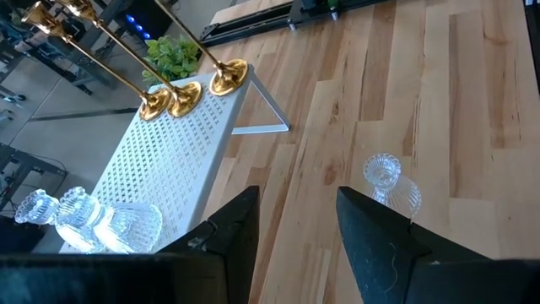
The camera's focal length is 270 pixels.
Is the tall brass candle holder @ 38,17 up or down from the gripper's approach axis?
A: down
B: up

B

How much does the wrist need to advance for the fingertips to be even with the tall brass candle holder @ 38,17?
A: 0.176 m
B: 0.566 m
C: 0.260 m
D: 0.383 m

C

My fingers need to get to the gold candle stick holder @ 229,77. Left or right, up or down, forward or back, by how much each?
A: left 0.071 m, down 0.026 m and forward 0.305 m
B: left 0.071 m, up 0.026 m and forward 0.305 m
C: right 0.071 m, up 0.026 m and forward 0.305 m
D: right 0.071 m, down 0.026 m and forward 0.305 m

B

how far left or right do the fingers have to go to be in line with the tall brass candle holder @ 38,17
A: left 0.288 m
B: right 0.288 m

A

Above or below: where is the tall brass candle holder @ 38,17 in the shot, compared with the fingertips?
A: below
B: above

B

